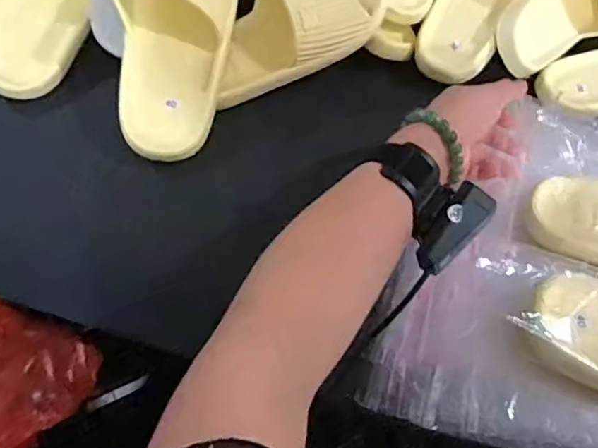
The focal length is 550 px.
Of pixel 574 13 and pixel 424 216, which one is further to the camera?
pixel 574 13

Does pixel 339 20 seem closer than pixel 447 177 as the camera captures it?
No

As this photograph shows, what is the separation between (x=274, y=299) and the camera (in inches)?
13.38

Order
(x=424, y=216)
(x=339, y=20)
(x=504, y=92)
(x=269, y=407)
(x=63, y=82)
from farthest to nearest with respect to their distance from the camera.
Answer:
(x=63, y=82) → (x=339, y=20) → (x=504, y=92) → (x=424, y=216) → (x=269, y=407)

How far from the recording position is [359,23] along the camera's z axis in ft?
1.907

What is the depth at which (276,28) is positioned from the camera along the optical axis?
58.2cm

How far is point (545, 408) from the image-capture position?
399 mm

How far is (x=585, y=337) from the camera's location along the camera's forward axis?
0.405 m

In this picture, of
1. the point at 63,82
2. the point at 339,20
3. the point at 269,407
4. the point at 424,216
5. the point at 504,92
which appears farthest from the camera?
the point at 63,82

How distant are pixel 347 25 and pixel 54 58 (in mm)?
311

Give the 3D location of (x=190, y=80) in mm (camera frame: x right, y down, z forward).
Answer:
(-102, -144, 579)

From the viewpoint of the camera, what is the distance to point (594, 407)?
0.390m

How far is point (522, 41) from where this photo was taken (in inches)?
22.28

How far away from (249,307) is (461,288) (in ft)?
0.690

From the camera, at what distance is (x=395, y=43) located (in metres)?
0.610

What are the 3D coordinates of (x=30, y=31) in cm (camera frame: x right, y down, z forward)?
(-27.0, -20.1, 63.6)

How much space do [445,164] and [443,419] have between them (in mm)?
195

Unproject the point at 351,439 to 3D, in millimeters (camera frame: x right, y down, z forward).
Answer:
(60, 230, 590)

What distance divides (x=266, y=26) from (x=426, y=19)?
18.3 cm

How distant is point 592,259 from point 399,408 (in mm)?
214

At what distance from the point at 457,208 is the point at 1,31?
51.1 cm

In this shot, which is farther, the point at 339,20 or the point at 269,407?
the point at 339,20

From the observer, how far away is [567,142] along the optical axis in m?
0.478
